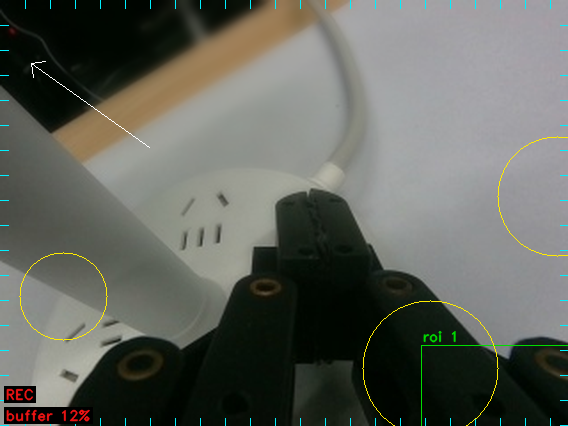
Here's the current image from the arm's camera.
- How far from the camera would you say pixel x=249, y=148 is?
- Approx. 0.19 m
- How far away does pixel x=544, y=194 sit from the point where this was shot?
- Approx. 0.13 m
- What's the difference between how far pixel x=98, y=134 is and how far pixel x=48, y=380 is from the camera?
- Approx. 0.17 m
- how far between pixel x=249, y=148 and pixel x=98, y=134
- Approx. 0.16 m
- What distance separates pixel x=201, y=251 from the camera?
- Approx. 0.13 m
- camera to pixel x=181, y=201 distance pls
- Approx. 0.14 m
